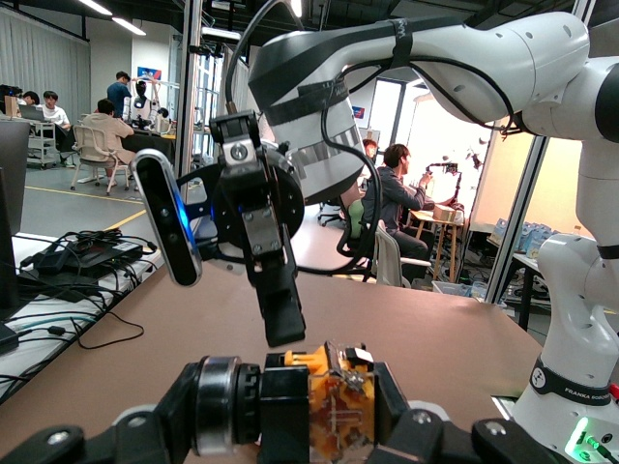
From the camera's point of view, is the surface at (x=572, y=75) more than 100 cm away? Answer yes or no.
no
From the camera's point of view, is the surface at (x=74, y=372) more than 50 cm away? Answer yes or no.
yes
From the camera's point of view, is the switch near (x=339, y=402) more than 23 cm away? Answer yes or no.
no
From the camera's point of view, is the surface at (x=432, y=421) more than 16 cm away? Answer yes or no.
no
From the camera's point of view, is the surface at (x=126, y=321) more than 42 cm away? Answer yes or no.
yes
